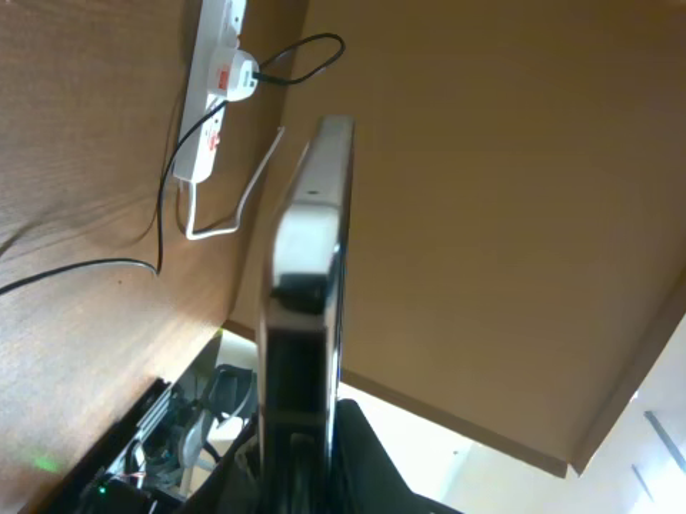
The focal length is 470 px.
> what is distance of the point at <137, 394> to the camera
Roughly 24.7 inches from the viewpoint.
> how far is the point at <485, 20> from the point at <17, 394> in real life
Approximately 32.0 inches.
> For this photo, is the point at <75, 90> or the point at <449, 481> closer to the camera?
The point at <75, 90> is in front.
